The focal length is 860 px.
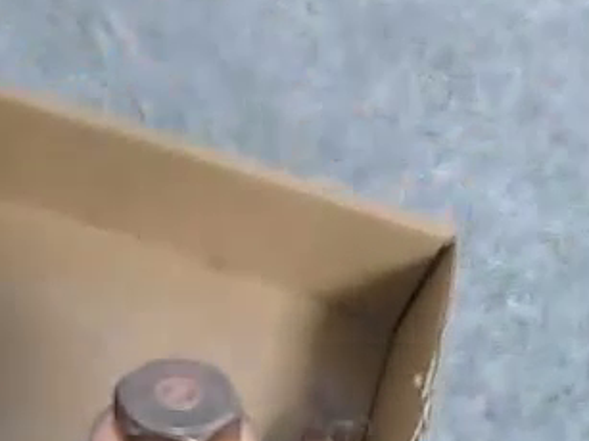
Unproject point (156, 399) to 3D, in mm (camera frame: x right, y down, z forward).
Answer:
(-15, 20, 95)

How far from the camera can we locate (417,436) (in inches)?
7.34

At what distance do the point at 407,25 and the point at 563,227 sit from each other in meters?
0.09

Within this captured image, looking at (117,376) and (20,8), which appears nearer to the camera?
(117,376)

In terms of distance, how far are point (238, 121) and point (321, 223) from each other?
0.08 metres

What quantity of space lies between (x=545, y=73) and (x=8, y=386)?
211 mm

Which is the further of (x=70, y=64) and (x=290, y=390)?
(x=70, y=64)

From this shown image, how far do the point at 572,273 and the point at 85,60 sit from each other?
17.3cm

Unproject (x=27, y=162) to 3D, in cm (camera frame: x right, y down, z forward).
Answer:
(-7.4, -1.7, 24.0)

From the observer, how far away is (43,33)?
0.983 feet

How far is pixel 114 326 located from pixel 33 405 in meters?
0.03

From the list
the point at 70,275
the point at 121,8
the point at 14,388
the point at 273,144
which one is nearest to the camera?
the point at 14,388

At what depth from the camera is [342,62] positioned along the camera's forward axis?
31.0 cm

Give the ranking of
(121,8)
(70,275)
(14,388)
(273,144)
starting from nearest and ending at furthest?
(14,388)
(70,275)
(273,144)
(121,8)

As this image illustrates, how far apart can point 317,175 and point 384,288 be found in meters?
0.06

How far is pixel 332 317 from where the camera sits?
255mm

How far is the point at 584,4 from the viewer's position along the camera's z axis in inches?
13.34

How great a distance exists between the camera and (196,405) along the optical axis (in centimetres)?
9.5

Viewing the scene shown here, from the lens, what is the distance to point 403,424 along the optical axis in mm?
197

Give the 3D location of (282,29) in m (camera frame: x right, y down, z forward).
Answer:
(-0.004, -0.067, 0.314)

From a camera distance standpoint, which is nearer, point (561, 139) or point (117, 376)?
point (117, 376)

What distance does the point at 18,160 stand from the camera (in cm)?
24.0

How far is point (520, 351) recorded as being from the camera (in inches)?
10.21
